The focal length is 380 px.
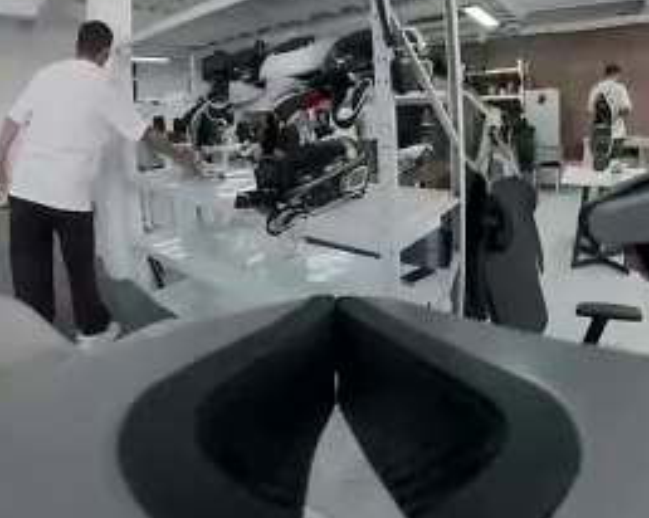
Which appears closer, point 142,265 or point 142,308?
point 142,308

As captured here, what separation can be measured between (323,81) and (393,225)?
0.469 meters

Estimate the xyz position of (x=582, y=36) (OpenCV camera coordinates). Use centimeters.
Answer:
(349.9, -266.7, 380.6)

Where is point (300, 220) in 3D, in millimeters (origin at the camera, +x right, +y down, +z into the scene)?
(-85, -134, 1359)

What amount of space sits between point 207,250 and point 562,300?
2467 mm

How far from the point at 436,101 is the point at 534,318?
832 millimetres

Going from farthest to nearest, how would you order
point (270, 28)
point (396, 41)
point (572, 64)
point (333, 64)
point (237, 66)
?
point (572, 64), point (270, 28), point (237, 66), point (333, 64), point (396, 41)

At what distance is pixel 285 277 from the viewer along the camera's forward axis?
1.878 meters

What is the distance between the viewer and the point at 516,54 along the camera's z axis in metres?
4.314

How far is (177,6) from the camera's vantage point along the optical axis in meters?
4.120

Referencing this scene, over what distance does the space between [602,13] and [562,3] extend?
0.576 meters

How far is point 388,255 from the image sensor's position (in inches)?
45.08

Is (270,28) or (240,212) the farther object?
(270,28)

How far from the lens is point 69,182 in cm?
153.2

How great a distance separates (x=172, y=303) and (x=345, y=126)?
2.027 metres

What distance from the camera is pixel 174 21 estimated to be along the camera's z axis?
1490mm

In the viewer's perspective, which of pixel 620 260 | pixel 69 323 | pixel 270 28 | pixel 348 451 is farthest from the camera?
pixel 620 260

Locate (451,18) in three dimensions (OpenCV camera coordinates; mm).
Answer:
(514, -908, 1227)

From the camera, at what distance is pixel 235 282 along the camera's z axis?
1.844 metres

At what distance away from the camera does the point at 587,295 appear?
8.603 feet

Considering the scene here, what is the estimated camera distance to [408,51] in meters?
0.994

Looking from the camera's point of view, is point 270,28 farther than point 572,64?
No

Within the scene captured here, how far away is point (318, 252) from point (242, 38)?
138.5cm
